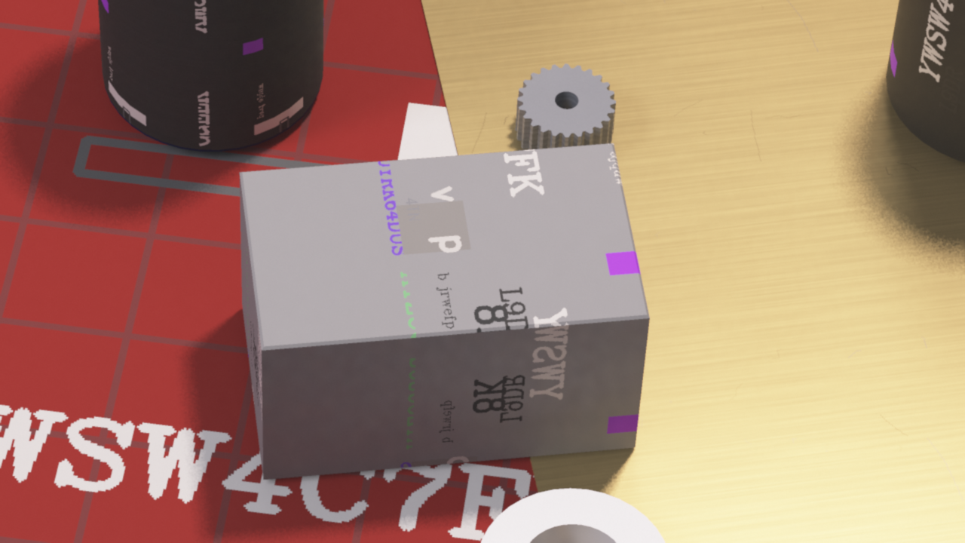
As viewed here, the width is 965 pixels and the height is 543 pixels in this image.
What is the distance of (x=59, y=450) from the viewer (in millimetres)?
1180

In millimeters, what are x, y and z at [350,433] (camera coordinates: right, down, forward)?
(-40, 49, 1161)

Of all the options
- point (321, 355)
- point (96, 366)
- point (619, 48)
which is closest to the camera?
point (321, 355)

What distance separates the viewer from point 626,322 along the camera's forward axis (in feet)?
3.73

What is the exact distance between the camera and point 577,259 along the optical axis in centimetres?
114.9

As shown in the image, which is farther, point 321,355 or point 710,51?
point 710,51

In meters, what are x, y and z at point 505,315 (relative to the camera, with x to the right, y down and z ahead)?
(0.007, 0.013, 1.135)

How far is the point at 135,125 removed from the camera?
1.26 metres

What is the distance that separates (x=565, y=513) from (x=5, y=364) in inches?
7.43

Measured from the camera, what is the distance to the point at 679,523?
1170 mm

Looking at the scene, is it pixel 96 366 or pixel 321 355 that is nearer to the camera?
pixel 321 355

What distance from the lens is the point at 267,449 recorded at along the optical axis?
116.2cm

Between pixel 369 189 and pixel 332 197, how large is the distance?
1.2 centimetres

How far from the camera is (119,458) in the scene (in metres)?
1.18

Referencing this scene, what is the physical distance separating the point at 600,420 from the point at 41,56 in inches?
9.69

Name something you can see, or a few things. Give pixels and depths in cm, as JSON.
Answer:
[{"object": "box", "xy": [441, 310], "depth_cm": 113.5}]

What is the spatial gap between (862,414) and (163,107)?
0.25 metres

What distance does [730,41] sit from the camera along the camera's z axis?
129.9cm
